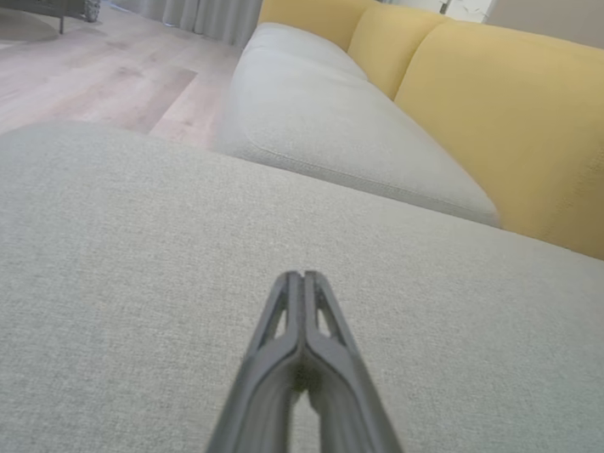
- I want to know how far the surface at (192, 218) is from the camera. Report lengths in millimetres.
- Roughly 359 mm from the viewpoint.
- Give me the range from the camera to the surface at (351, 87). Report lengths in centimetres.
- About 126.1 cm from the camera.
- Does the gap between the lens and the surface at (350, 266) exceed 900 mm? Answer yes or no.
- no
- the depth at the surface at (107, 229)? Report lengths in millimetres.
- Maybe 314 mm.
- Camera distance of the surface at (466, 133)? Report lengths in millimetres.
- That's 1118 mm.
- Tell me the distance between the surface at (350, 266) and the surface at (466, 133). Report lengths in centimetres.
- Somewhere around 89.6 cm.
